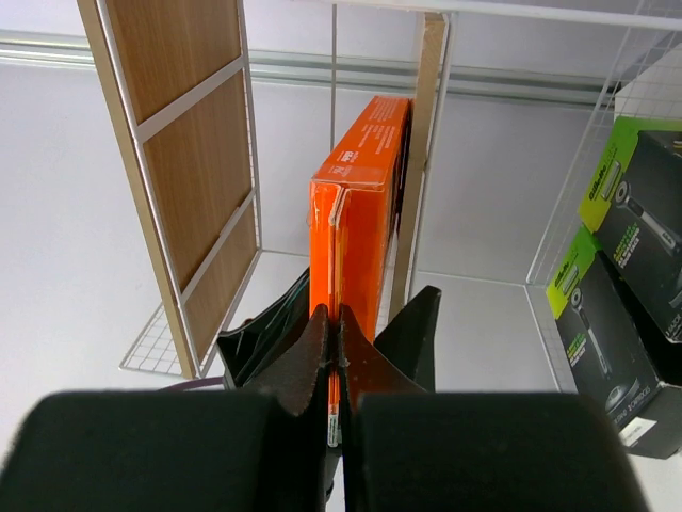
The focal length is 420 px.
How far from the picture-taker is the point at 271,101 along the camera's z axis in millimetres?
578

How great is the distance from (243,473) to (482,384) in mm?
416

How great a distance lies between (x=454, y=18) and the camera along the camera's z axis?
178mm

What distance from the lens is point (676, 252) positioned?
27.1 centimetres

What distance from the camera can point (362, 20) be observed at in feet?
1.632

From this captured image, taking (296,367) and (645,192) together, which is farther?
(645,192)

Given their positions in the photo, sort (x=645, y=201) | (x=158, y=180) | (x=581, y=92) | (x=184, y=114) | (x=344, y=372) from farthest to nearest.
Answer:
(x=581, y=92), (x=645, y=201), (x=184, y=114), (x=158, y=180), (x=344, y=372)

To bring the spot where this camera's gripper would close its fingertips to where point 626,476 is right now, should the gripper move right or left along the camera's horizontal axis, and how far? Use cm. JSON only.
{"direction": "right", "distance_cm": 2.2}

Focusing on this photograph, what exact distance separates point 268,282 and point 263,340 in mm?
279

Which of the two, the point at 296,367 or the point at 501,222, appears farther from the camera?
the point at 501,222

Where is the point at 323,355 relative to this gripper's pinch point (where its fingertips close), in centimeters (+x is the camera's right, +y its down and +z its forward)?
(-0.2, 0.2, -5.0)

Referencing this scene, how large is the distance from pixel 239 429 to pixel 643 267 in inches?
13.99

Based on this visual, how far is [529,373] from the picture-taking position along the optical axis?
401mm

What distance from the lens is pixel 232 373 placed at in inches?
8.95

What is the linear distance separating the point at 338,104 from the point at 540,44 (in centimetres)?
25.5

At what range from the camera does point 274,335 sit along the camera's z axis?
0.737ft

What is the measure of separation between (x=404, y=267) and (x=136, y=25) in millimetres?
198

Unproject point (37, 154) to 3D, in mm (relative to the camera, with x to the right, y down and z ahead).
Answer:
(-448, -153, 612)

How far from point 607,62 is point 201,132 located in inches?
18.66

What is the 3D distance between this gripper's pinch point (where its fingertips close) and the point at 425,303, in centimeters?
8.5

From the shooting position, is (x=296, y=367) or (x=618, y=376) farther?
(x=618, y=376)

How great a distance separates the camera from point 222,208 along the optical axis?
0.378 metres

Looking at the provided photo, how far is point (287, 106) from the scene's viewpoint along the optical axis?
57.5 cm

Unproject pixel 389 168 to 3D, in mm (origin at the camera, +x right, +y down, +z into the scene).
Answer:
(18, -32, 150)

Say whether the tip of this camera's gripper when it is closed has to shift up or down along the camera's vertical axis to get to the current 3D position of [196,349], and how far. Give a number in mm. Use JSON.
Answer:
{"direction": "down", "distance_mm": 59}

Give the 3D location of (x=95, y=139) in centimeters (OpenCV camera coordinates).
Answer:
(-35.8, -17.3, 60.5)

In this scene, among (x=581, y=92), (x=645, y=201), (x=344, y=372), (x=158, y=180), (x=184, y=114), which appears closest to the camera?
(x=344, y=372)
